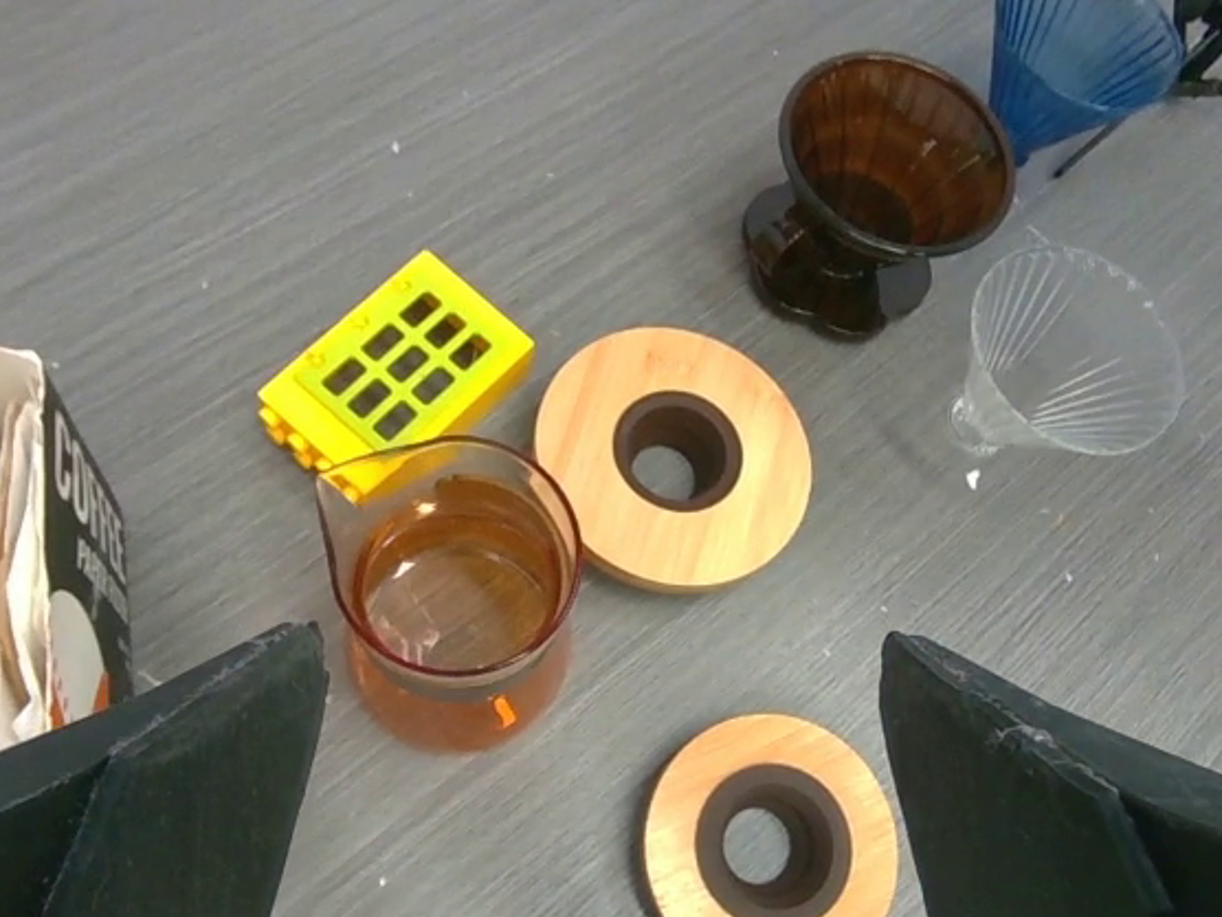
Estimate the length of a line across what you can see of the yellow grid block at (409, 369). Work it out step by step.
True span ≈ 10.2 cm
Edge pixels: (301, 462), (486, 304)
Apparent span = √((486 - 301)² + (462 - 304)²) = 243 px
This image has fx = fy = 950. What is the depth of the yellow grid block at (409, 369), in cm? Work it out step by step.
Depth = focal length · true span / apparent span = 950 · 10.2 / 243 = 39.9 cm
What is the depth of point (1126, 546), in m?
0.45
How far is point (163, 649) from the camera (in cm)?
37.4
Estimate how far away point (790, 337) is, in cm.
46.3
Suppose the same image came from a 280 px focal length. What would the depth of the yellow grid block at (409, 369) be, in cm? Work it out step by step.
Depth = focal length · true span / apparent span = 280 · 10.2 / 243 = 11.8 cm
